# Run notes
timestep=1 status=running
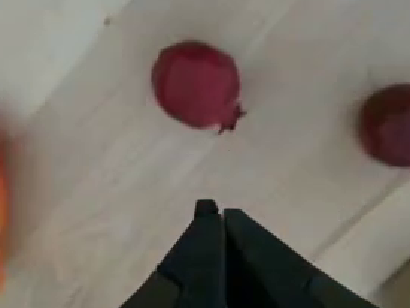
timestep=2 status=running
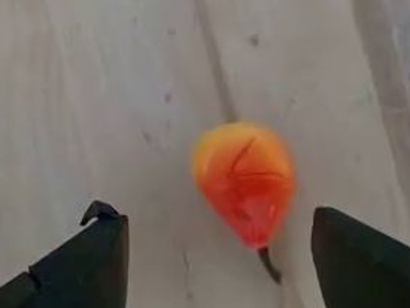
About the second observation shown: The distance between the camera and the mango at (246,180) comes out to 12 centimeters.
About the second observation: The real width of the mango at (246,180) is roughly 3 centimeters.
